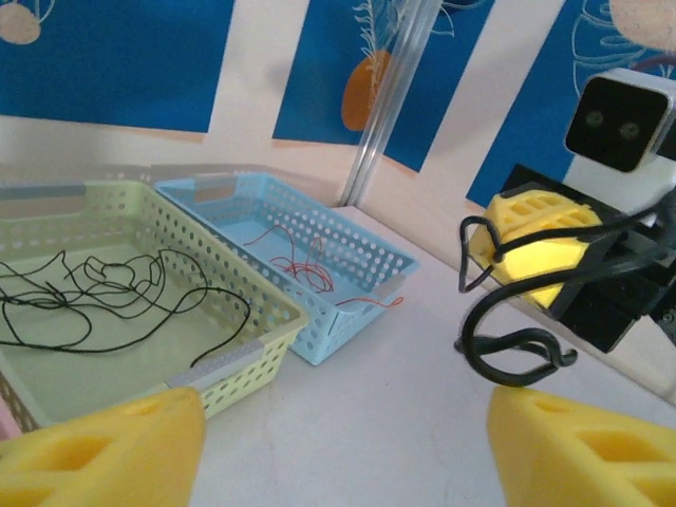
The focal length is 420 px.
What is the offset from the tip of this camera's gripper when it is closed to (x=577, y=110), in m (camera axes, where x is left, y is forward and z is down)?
(-0.124, 0.123, -0.110)

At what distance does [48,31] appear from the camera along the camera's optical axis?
1.325ft

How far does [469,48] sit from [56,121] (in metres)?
0.669

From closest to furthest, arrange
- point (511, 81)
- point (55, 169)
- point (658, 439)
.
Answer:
point (658, 439) → point (55, 169) → point (511, 81)

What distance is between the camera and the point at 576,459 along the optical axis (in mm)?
61

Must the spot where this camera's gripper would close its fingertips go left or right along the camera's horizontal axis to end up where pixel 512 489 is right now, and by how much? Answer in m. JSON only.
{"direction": "right", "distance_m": 0.033}

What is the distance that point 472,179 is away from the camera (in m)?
0.784

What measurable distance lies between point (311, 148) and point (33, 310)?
0.528 m

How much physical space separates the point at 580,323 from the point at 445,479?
0.218 meters

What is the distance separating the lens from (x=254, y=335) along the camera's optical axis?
40.5 centimetres

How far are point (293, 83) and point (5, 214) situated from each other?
0.438 m

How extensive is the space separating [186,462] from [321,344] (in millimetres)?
337

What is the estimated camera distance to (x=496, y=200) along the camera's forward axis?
20.8 cm

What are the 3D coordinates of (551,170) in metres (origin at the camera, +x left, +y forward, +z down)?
(-0.362, 0.700, -0.140)

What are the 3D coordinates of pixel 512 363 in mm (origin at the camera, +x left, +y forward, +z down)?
(-240, 569, 153)

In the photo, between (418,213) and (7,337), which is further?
(418,213)

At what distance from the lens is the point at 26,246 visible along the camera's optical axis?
16.27 inches

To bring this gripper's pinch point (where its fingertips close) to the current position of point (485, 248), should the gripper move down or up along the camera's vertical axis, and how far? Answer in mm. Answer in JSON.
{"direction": "up", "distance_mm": 37}

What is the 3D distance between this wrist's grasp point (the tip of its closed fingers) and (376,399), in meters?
0.352

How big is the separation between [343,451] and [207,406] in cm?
12.3

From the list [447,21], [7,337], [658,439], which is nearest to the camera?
[658,439]

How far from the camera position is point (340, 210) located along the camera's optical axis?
2.866 feet

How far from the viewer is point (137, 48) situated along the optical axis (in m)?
0.470

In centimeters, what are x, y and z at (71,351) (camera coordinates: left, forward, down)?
(22.4, 34.4, 8.2)

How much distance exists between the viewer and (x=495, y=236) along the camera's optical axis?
18.6 cm

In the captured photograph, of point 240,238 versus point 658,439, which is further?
point 240,238
